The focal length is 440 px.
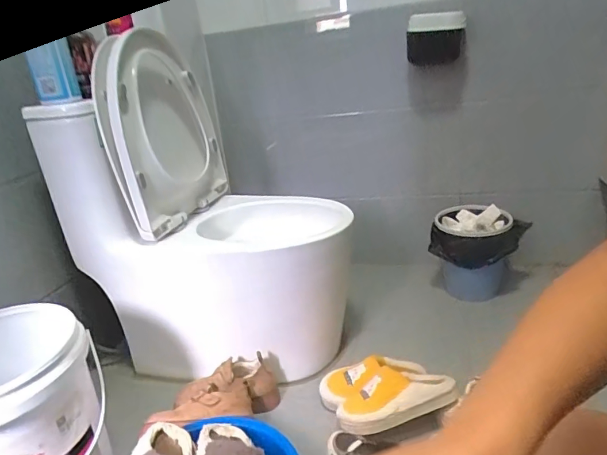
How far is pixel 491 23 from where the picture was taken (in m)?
1.13

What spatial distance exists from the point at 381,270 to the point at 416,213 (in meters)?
0.23

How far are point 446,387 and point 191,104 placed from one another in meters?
0.92

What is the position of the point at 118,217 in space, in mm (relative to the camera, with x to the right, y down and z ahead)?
(-418, -23, 1005)

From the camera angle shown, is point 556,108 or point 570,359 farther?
point 556,108

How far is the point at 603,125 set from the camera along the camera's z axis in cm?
129.9

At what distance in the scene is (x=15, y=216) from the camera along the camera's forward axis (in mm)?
1146

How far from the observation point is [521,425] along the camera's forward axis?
0.858 feet

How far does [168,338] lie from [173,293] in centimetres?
14.5

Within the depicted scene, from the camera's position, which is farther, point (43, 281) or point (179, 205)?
point (43, 281)

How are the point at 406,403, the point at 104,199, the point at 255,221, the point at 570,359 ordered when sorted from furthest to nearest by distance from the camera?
the point at 255,221 > the point at 104,199 > the point at 406,403 > the point at 570,359

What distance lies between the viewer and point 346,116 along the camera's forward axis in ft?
4.81

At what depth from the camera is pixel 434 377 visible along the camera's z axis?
94.5cm

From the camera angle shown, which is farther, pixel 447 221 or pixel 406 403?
pixel 447 221

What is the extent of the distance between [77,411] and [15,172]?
590 mm

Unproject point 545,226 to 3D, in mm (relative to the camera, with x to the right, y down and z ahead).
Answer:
(757, -3, 1391)

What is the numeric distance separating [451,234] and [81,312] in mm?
1022

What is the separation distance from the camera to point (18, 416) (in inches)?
27.21

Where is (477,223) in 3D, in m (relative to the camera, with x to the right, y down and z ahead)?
(0.498, -0.012, 1.271)

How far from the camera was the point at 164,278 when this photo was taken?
1029 millimetres

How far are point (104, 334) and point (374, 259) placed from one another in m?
0.84

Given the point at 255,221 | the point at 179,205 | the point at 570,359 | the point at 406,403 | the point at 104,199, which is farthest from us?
the point at 255,221

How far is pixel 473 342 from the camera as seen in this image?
1.28 meters
